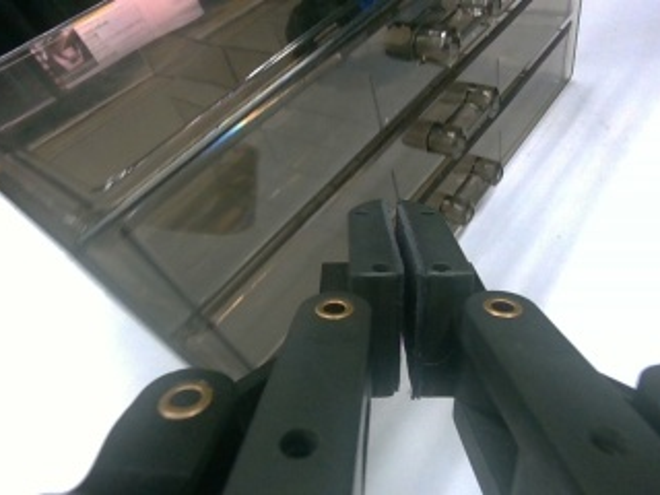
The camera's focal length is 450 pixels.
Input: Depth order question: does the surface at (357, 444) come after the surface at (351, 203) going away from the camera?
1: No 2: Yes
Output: 1
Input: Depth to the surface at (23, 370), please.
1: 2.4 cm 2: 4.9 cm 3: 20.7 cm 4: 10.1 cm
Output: 3
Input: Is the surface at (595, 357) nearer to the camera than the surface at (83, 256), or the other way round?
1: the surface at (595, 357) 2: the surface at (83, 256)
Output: 2
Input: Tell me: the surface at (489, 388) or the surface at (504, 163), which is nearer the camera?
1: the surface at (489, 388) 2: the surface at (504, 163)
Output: 1
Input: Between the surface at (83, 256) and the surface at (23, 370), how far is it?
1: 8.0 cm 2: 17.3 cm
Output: 2
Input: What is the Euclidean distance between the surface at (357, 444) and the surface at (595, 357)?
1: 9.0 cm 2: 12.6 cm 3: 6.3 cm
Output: 2
